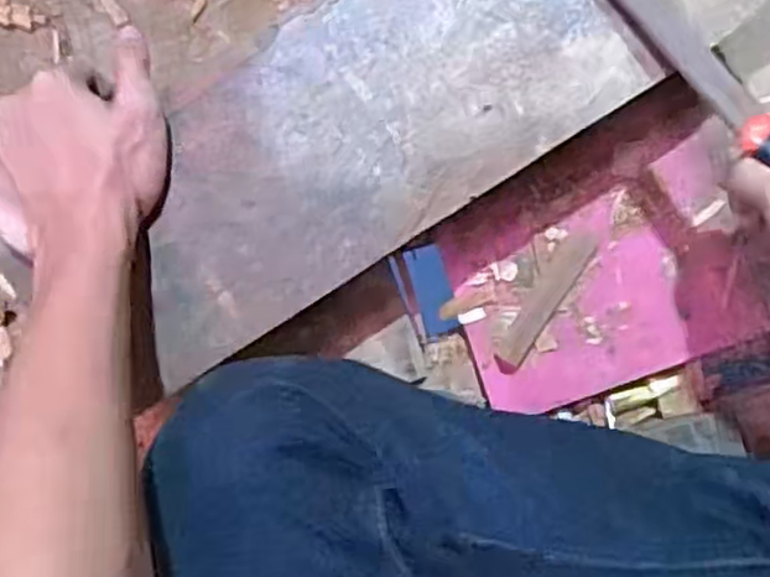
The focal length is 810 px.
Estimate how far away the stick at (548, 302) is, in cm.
51.9
